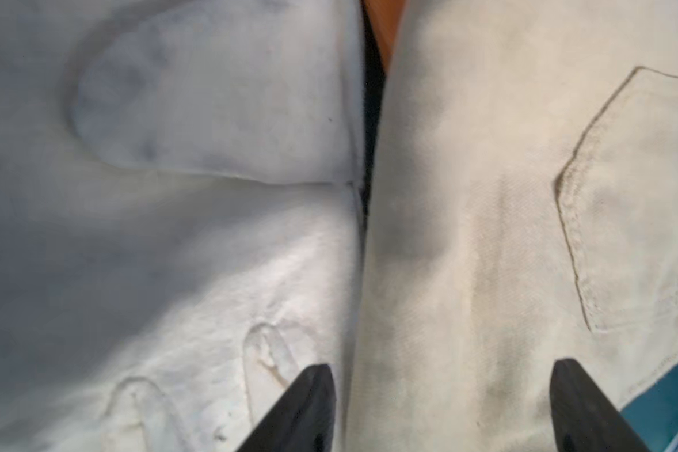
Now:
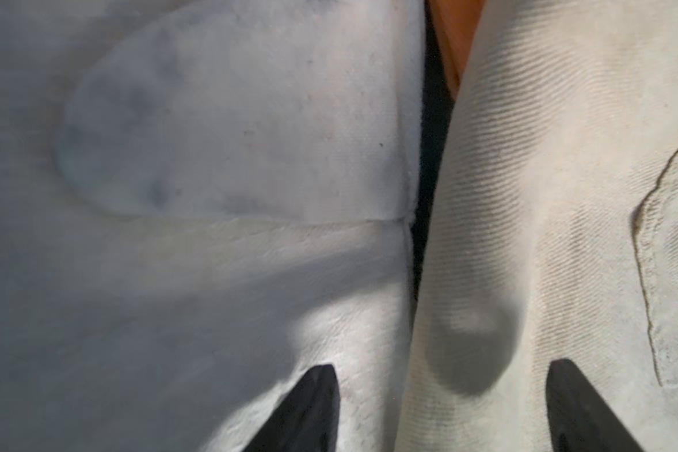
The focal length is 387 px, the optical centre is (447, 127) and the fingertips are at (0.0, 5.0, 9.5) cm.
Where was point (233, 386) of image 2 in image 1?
[210, 317]
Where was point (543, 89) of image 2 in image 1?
[447, 67]
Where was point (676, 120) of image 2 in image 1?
[579, 98]
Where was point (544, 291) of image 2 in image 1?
[475, 242]
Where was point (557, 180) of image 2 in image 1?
[477, 146]
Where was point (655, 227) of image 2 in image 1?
[575, 191]
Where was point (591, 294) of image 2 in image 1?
[517, 245]
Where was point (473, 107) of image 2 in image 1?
[399, 82]
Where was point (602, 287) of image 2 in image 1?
[527, 239]
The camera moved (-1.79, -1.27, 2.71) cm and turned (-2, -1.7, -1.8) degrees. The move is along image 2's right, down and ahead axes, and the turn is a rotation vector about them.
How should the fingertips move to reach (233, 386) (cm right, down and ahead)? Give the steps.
Same point in image 1: (210, 317)
Lens distortion: small
With the camera's turn undone = (210, 317) rotated by (2, 1.7, 1.8) degrees = (224, 290)
Disparity in y = 290 - 386 = -96 px
Pixels from centre = 290 - 127 = 163 px
Depth = (focal length × move down - pixels from centre × move ahead) / disparity = (387 × (-1.27) - 163 × 2.71) / (-96) = (-491.49 - 441.73) / (-96) = -933.22 / (-96) = 9.7 cm
Right of the camera ≈ -5.4 cm
Down from the camera ≈ 6.1 cm
Offset = (right, down, depth) - fingertips = (-5.4, 6.1, 9.7) - (0.0, 5.0, 9.5) = (-5.4, 1.1, 0.2) cm
Between the fingers? no
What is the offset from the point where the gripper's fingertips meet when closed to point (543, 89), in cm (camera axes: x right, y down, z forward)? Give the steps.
Same point in image 1: (447, 67)
Lens distortion: small
With the camera's turn undone = (447, 67) rotated by (2, 1.7, 1.8) degrees = (461, 53)
Disparity in x = 461 - 543 = -82 px
Pixels from centre = 461 - 447 = 14 px
Depth = (focal length × move right - pixels from centre × move ahead) / disparity = (387 × (-1.79) - 14 × 2.71) / (-82) = (-692.73 - 37.94) / (-82) = -730.67 / (-82) = 8.9 cm
Right of the camera = (x - centre x) × depth / focal length = (543 - 447) × 8.9 / 387 = 2.2 cm
Down from the camera = (y - centre y) × depth / focal length = (89 - 127) × 8.9 / 387 = -0.9 cm
Offset = (right, down, depth) - fingertips = (2.2, -0.9, 8.9) - (0.0, 5.0, 9.5) = (2.2, -5.9, -0.6) cm
Between the fingers? no
